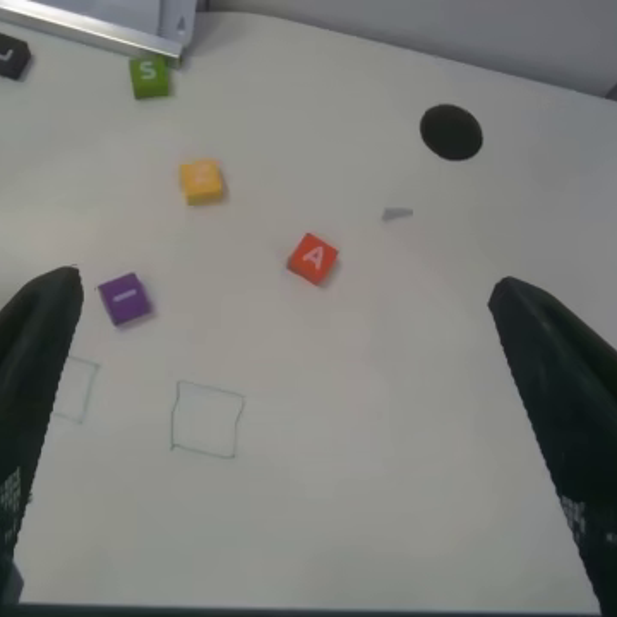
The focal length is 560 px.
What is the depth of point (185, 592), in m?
0.373
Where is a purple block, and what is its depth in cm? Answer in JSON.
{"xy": [127, 302], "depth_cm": 41.1}
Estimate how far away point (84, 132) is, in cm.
46.5
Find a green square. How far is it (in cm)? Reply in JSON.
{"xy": [149, 74], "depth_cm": 46.7}
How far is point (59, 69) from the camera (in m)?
0.480
